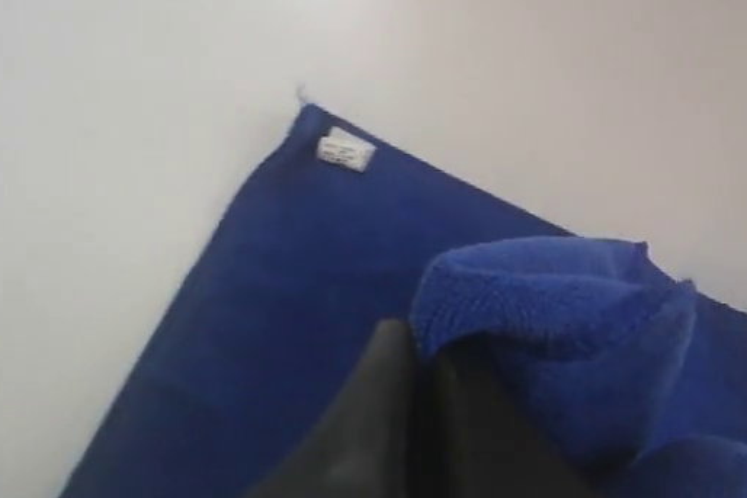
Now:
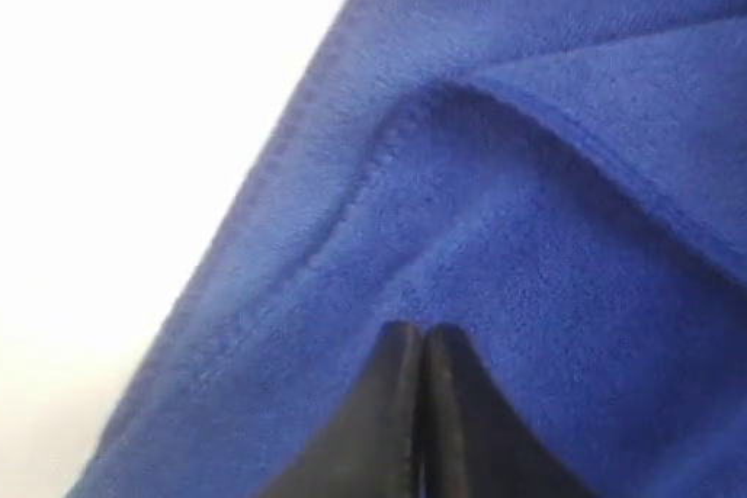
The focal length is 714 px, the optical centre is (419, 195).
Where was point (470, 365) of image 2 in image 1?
on the gripper
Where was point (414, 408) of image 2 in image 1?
on the gripper
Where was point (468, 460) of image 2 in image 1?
on the gripper
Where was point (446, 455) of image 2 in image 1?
on the gripper
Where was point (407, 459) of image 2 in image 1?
on the gripper
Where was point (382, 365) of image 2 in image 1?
on the gripper
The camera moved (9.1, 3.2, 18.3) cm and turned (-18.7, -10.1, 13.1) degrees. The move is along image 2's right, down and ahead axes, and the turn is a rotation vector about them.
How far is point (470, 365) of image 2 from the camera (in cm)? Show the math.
In image 1: it moves with the camera, so can't triangulate
Estimated depth ~ 10.0 cm
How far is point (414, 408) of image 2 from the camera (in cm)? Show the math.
In image 1: it moves with the camera, so can't triangulate
Estimated depth ~ 9.2 cm
